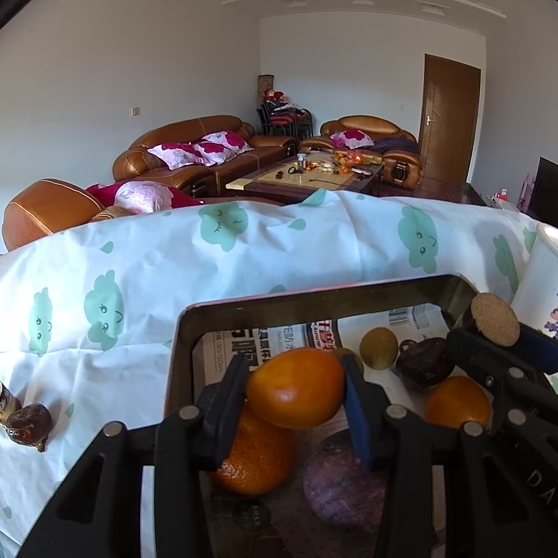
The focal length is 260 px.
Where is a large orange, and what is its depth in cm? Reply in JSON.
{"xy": [296, 391], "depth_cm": 9.1}
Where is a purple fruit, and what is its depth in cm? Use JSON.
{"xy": [344, 494], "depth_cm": 7.4}
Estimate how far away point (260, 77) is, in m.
3.264
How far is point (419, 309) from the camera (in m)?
0.194
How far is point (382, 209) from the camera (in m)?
0.223
